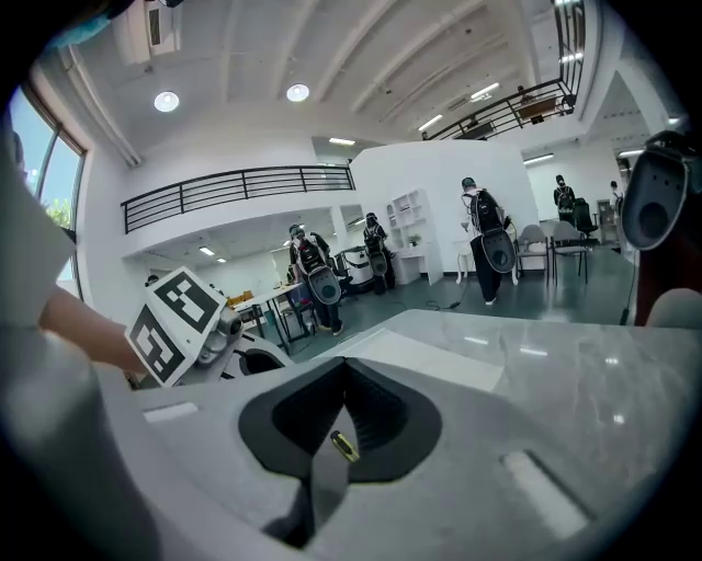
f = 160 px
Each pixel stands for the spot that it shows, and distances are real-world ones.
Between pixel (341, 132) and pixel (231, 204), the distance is three hundred ninety-one centimetres.
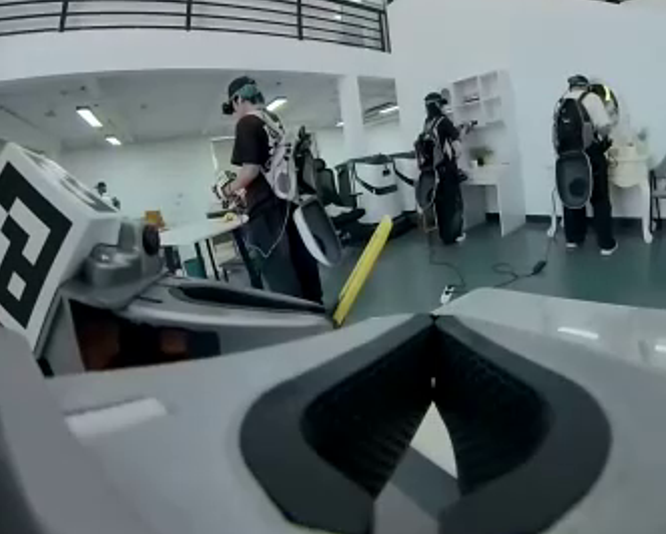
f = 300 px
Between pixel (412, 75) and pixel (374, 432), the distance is four hundred forty centimetres.
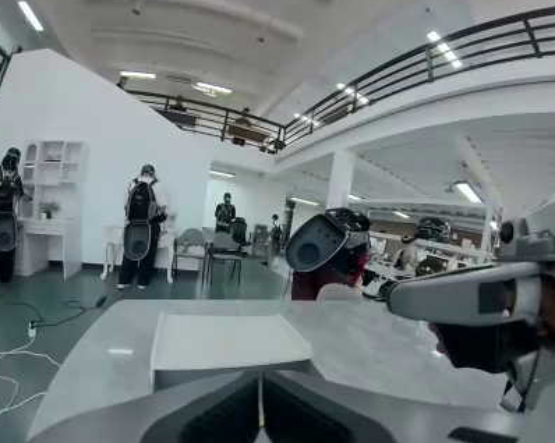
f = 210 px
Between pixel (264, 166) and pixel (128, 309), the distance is four hundred eighty-three centimetres.
